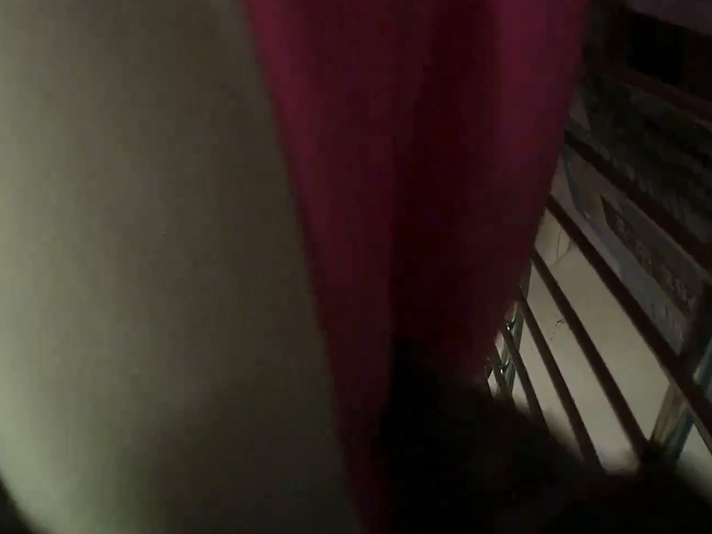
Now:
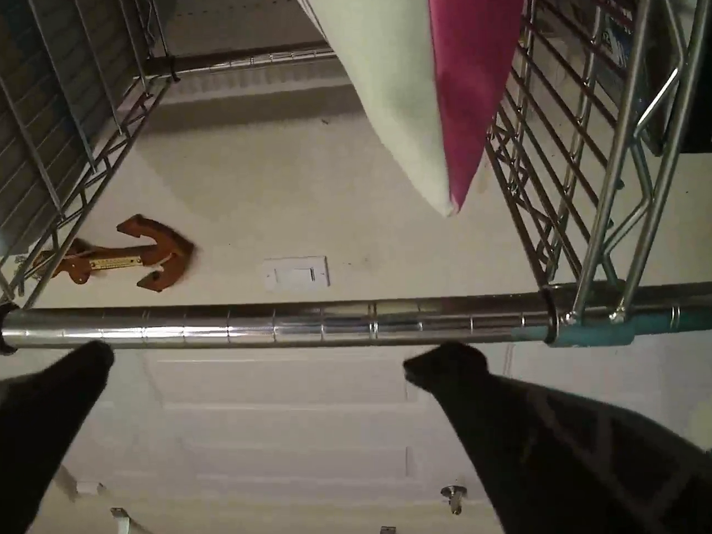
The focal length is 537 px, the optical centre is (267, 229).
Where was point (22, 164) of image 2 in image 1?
out of view
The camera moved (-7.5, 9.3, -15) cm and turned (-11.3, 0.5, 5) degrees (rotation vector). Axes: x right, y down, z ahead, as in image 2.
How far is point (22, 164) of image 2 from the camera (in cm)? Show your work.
Same point in image 1: out of view, so can't triangulate
Depth by eye ≈ 40.5 cm
